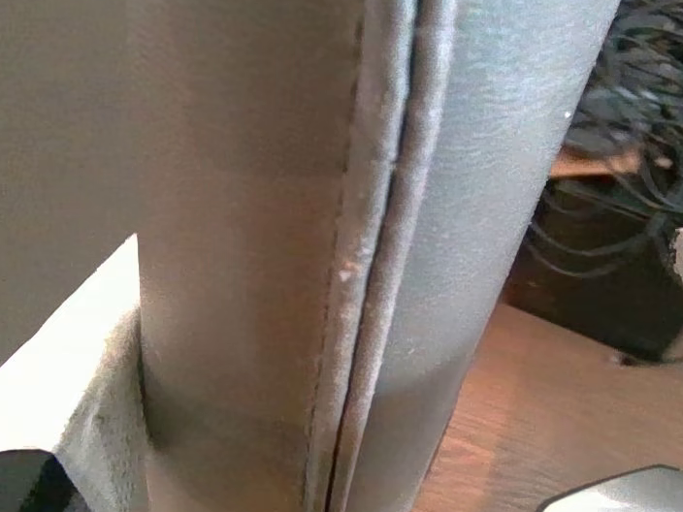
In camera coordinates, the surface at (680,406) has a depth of 0.931 m.
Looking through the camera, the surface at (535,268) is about 0.882 m away.
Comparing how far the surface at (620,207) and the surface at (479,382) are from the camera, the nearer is the surface at (620,207).
